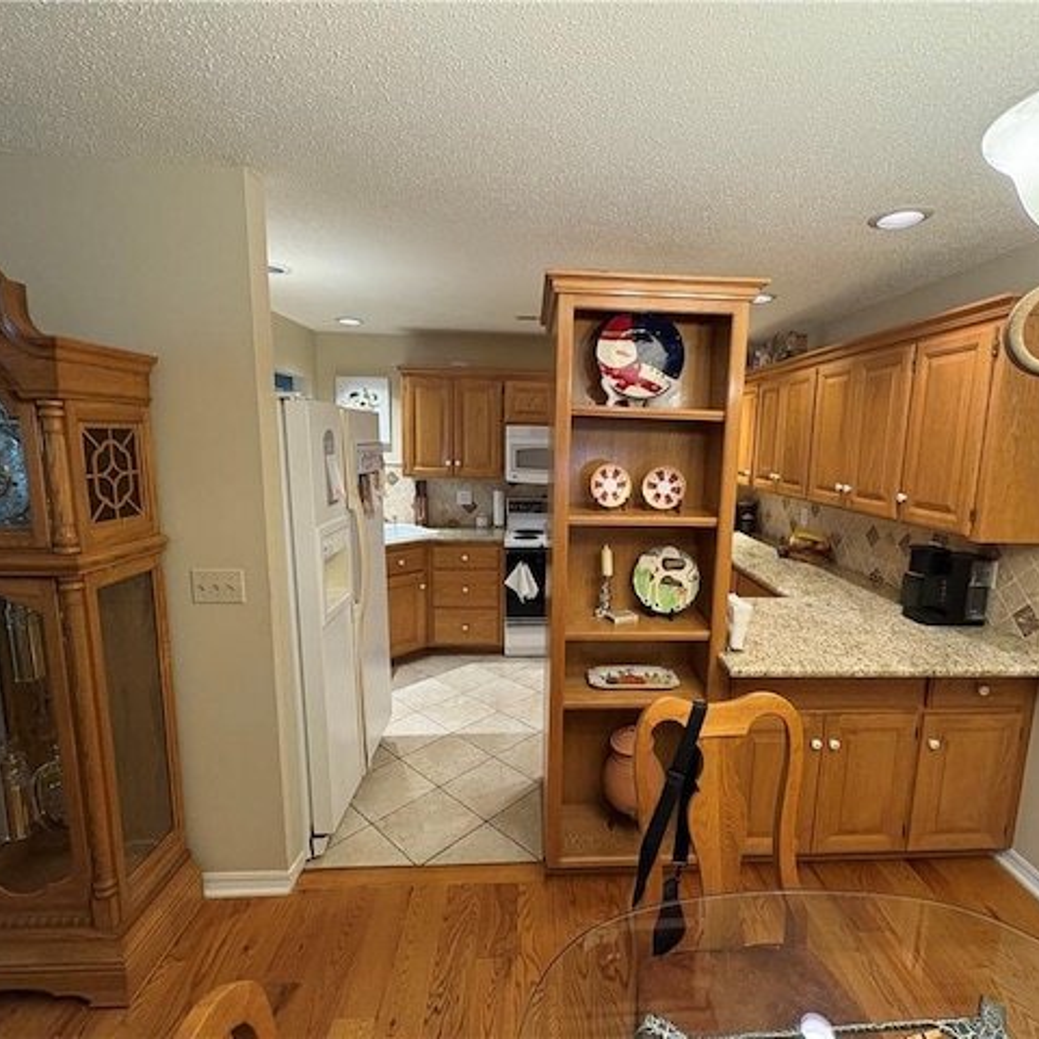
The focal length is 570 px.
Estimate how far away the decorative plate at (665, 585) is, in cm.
215.4
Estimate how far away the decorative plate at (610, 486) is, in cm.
206.8
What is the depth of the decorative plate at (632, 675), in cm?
212.9
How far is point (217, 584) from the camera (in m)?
1.860
